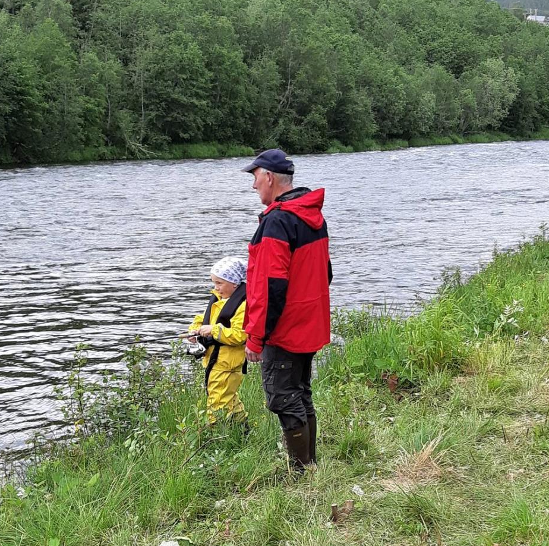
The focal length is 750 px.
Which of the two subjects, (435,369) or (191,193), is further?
(191,193)

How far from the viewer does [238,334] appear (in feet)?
17.2

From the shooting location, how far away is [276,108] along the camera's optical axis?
226 ft

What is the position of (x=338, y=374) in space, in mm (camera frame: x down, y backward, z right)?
(943, -7009, 595)

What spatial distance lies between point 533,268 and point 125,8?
71771 millimetres

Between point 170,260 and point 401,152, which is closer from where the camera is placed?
point 170,260

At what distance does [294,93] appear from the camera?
233 feet

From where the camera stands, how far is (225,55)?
213 feet

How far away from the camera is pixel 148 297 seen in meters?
12.7

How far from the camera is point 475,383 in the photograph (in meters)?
6.16

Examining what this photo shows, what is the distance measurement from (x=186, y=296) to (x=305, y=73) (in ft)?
205

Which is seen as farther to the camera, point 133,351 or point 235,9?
point 235,9

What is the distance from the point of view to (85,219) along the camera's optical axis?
853 inches

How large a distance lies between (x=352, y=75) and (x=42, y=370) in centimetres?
7519

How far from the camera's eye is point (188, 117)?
59.2 meters

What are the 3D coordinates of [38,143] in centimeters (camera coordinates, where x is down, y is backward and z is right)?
(-793, -4629, -1449)

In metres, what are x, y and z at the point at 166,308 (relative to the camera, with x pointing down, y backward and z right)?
(0.56, -11.86, -1.70)

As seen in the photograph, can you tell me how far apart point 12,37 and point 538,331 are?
52488 millimetres

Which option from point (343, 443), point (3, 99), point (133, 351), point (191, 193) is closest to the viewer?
point (343, 443)

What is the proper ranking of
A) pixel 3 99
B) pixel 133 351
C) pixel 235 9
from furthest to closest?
pixel 235 9 > pixel 3 99 > pixel 133 351

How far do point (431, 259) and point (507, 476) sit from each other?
11.7 m

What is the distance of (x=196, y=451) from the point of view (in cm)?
480

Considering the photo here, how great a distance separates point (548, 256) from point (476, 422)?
8344 mm
